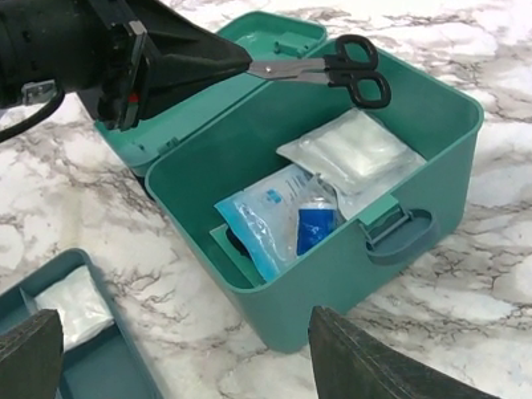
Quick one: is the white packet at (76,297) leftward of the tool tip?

yes

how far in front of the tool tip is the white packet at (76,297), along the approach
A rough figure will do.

23 cm

